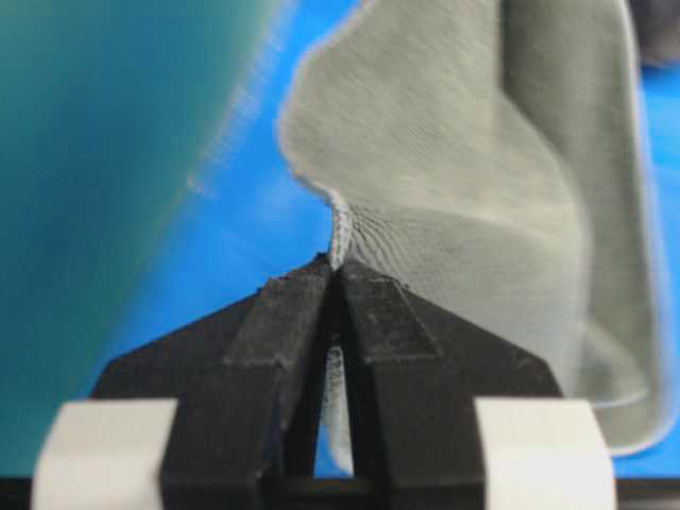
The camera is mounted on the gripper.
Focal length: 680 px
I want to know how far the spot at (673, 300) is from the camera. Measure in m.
approximately 0.537 m

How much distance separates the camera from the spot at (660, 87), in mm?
approximately 677 mm

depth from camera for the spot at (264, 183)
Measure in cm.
approximately 64.1 cm

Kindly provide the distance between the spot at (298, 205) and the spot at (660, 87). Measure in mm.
approximately 386 mm

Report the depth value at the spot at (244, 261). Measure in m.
approximately 0.589 m

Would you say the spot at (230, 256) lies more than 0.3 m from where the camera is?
yep

